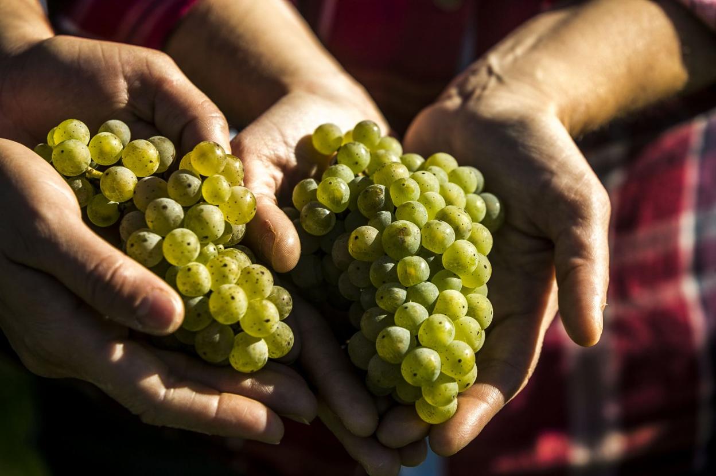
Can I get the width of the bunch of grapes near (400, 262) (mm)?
80 millimetres, roughly.
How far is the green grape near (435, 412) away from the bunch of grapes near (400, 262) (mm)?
Around 57 millimetres.
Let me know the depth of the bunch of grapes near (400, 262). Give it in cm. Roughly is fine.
Roughly 37 centimetres from the viewpoint.
